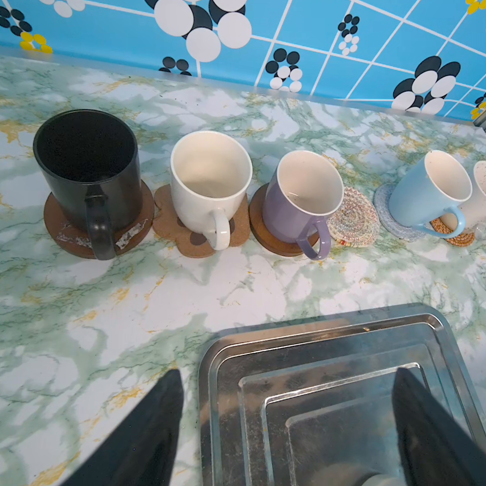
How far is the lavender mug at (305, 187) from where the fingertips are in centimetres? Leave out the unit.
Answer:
34
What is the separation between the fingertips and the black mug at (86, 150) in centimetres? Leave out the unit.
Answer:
33
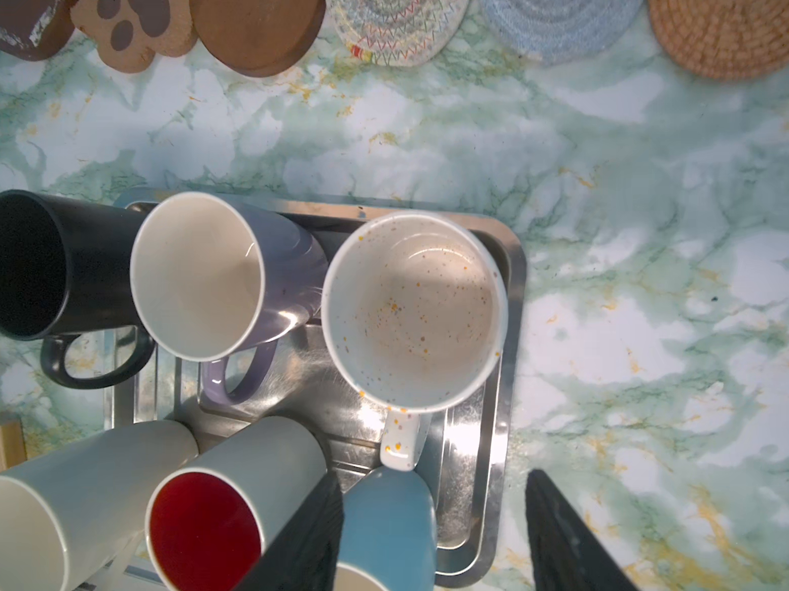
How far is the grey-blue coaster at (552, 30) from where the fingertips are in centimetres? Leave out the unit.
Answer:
27
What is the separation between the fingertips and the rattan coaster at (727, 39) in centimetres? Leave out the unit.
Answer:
30
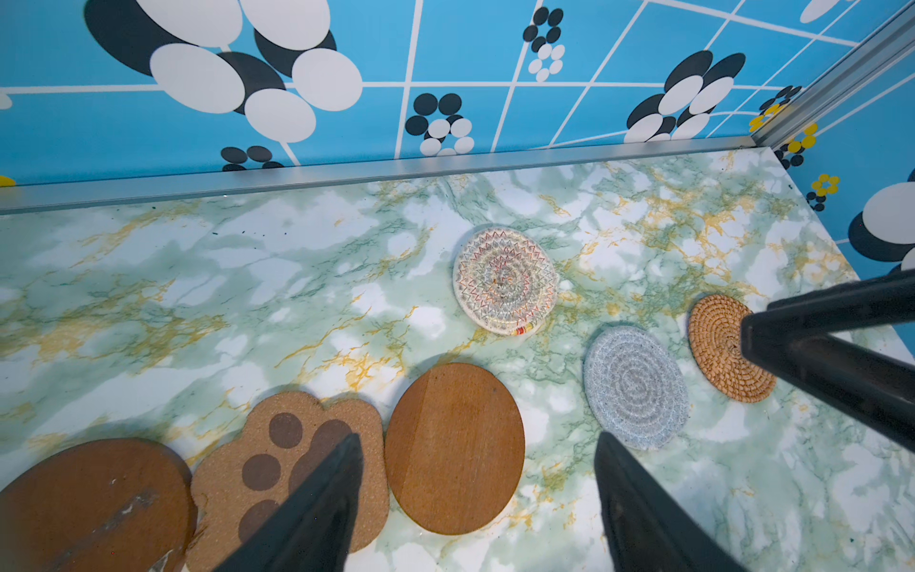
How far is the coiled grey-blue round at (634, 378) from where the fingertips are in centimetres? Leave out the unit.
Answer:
27
